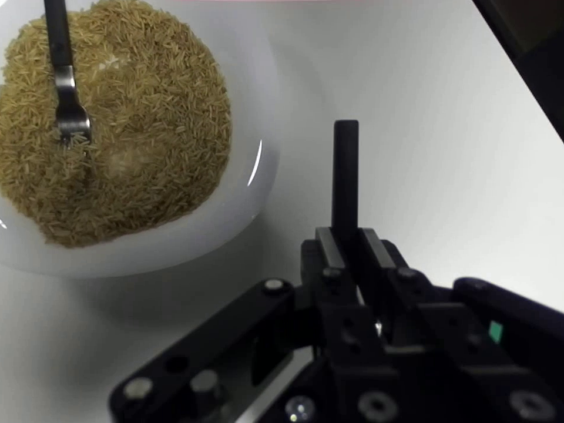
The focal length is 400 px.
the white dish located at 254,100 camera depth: 27.0cm
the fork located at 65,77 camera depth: 25.8cm
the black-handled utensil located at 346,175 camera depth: 16.7cm
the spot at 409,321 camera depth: 10.8cm
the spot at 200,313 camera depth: 27.2cm
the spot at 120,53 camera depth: 28.1cm
